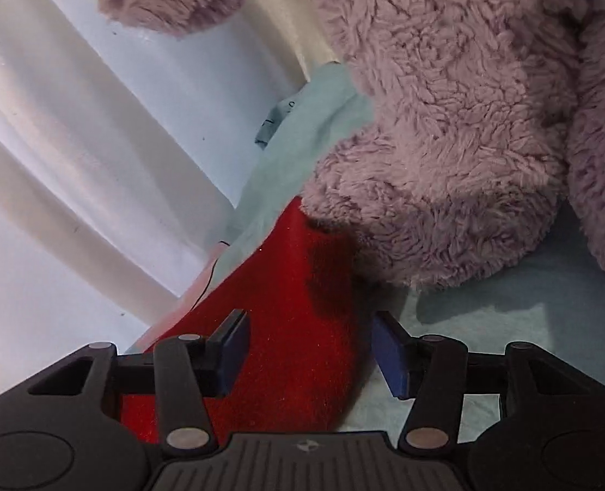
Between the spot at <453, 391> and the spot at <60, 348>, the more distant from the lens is the spot at <60, 348>.
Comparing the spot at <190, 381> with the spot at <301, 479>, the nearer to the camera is the spot at <301, 479>.
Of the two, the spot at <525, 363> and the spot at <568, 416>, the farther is the spot at <525, 363>.
